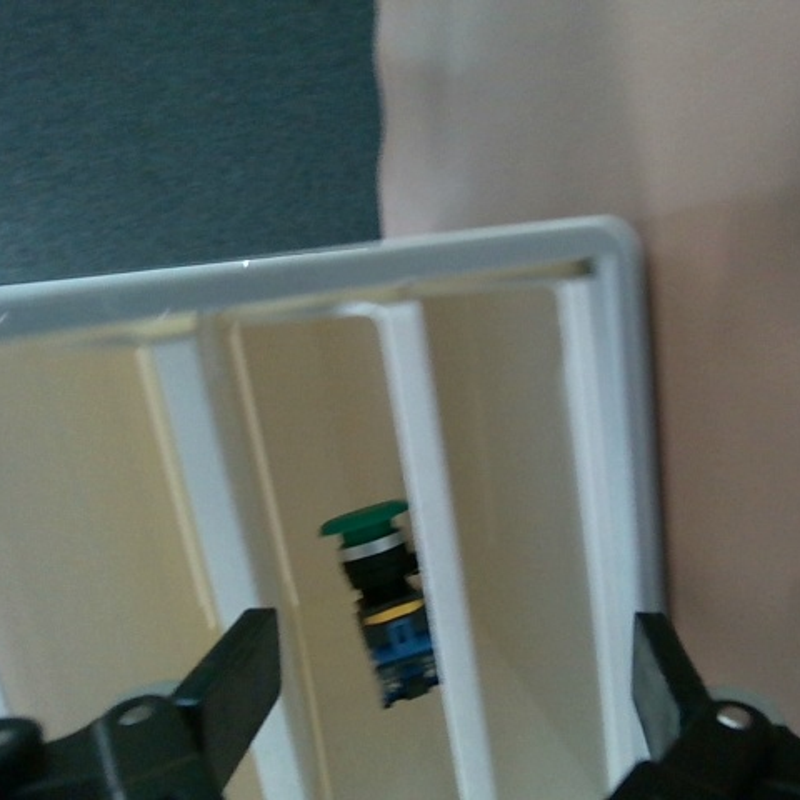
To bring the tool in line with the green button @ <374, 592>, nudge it left.
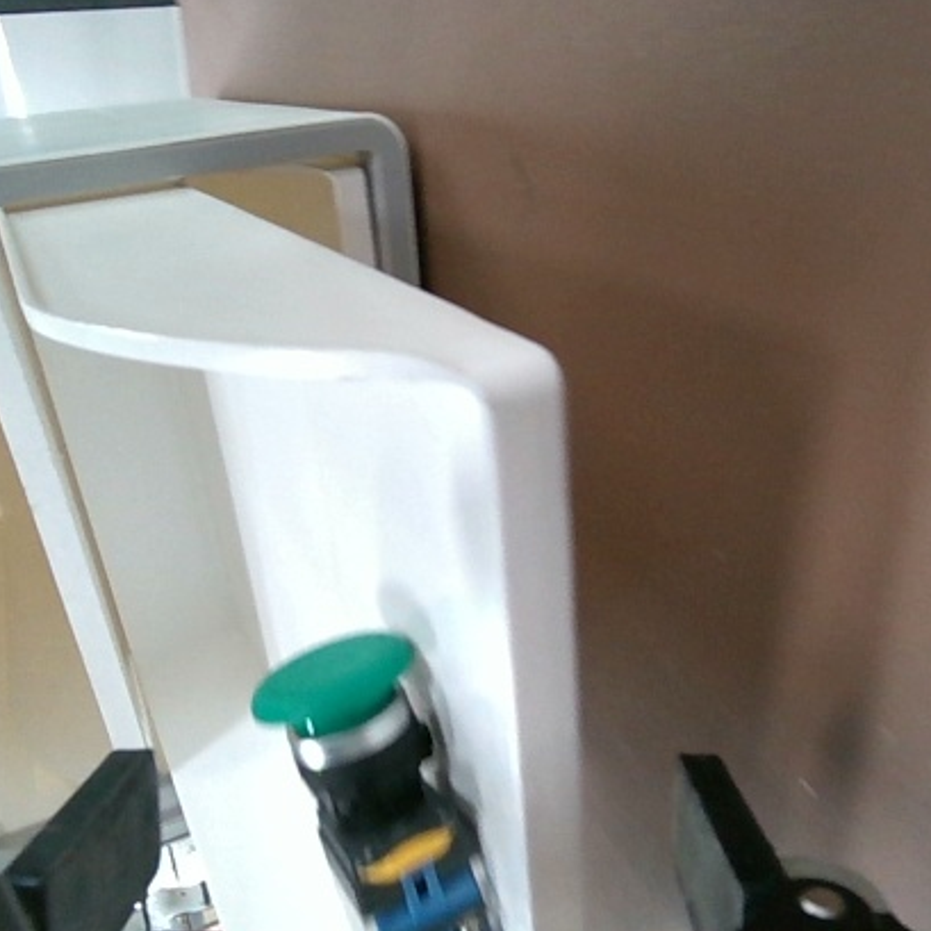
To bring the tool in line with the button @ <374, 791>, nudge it left.
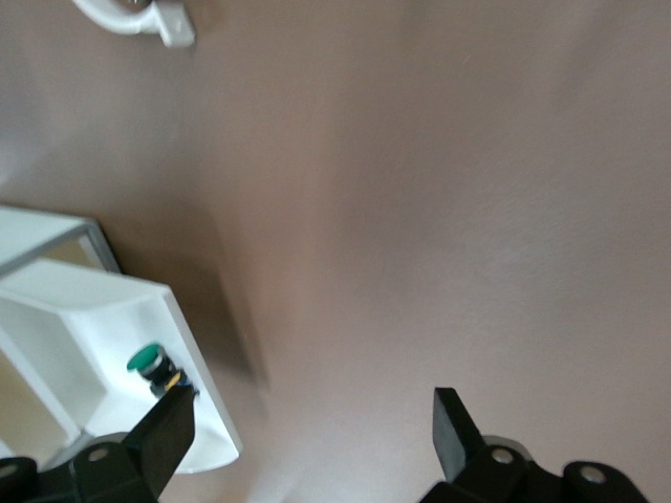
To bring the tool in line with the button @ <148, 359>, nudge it left.
